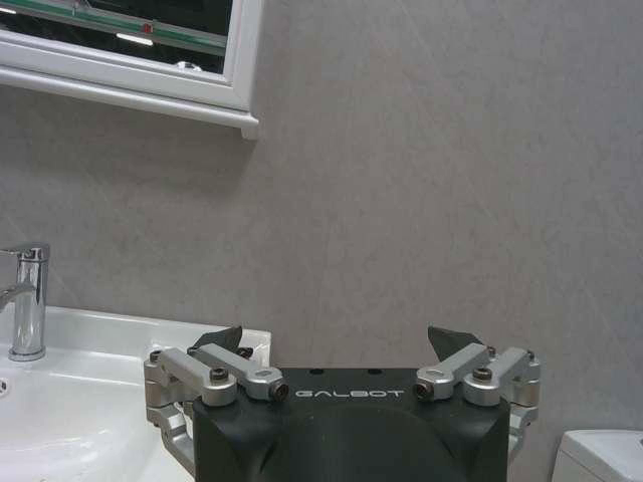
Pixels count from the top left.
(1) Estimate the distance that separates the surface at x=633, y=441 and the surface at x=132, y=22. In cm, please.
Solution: 122.4 centimeters
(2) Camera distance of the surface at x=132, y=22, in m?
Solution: 0.611 meters
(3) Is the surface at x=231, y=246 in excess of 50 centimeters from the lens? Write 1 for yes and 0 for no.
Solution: 1
